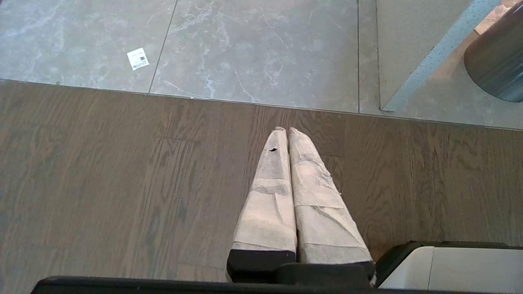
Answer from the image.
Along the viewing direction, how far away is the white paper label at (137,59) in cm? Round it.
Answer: 84 cm
